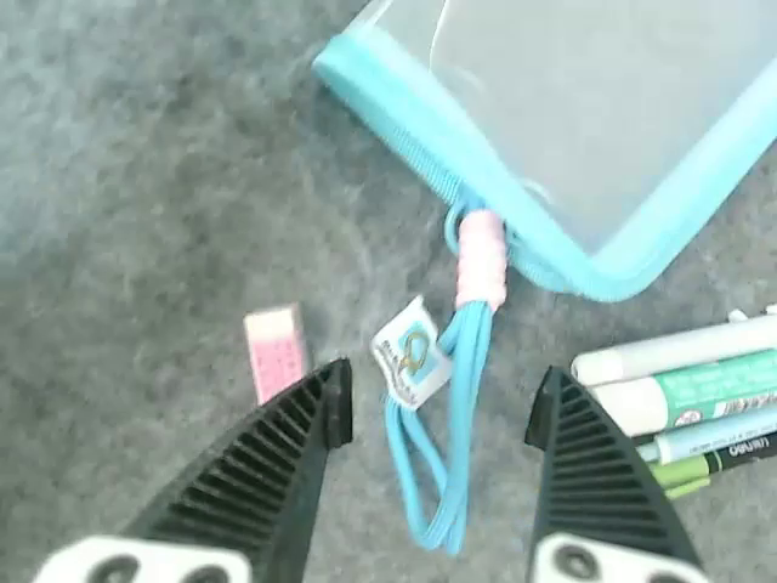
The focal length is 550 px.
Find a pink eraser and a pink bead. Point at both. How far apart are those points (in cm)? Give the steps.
Pink eraser: at (277, 352), depth ≈ 17.7 cm
Pink bead: at (482, 254), depth ≈ 17.5 cm
Difference in the image plane ≈ 7.3 cm
Depth difference = 17.7 - 17.5 = 0.2 cm
Distance = √(difference in the image plane² + depth difference²) = √(7.3² + 0.2²) = 7.3 cm
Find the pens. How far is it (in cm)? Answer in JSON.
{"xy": [686, 389], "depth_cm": 18.8}
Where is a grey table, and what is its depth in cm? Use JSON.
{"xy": [135, 159], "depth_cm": 18.1}
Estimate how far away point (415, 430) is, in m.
0.195
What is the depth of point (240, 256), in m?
0.187
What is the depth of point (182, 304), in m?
0.187
